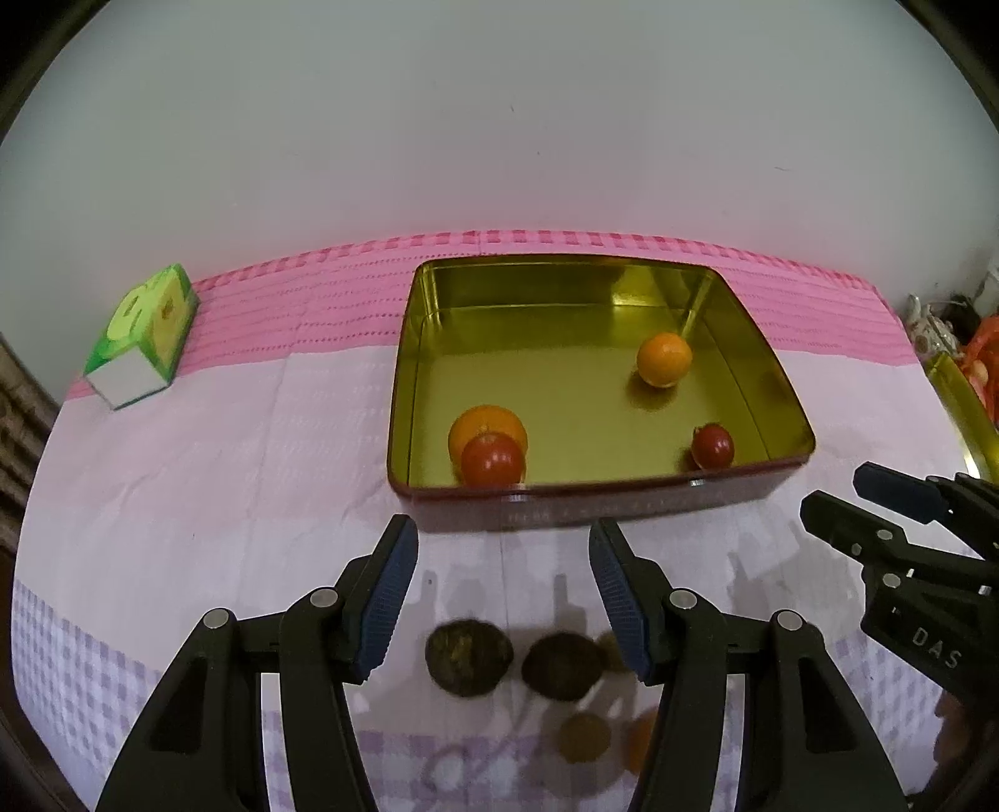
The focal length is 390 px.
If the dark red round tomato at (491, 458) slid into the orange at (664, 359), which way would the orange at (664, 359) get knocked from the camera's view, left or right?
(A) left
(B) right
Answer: (B)
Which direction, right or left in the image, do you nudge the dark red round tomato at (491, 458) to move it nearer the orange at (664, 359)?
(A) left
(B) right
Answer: (B)
